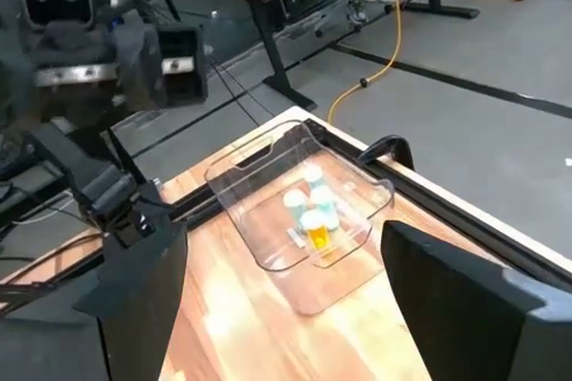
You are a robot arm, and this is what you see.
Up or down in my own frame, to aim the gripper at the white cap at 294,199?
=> down
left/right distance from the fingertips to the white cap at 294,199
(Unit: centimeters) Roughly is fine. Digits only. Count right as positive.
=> 4
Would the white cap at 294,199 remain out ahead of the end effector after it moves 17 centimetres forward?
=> yes
